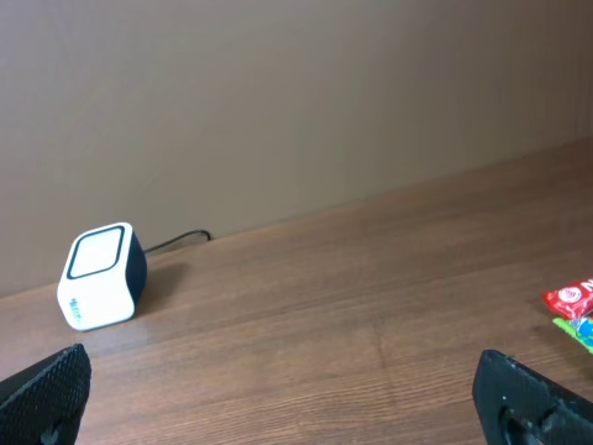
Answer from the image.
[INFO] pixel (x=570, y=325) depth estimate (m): 0.312
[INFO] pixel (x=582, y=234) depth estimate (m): 0.425
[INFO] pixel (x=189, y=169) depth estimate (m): 0.595
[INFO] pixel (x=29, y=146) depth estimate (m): 0.555
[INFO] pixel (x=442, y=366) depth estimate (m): 0.320
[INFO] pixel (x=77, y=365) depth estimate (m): 0.088
